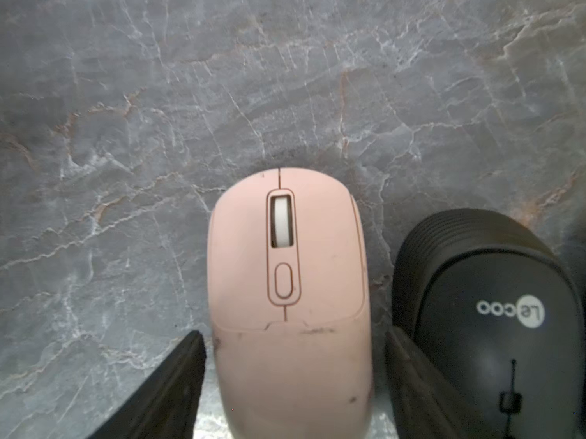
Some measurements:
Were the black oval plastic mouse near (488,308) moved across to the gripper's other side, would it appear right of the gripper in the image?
no

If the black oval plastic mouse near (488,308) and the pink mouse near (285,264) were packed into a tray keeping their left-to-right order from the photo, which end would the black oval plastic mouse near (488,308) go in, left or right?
right

